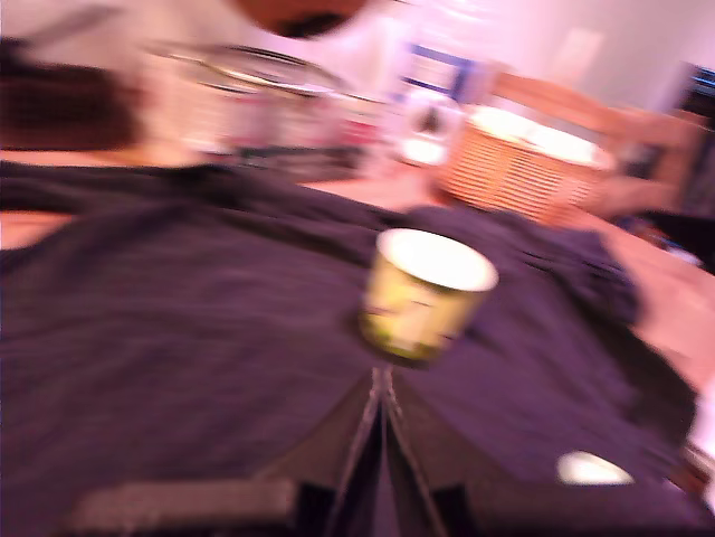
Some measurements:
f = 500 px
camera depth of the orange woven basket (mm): 697
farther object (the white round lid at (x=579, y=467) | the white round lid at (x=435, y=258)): white round lid at (x=435, y=258)
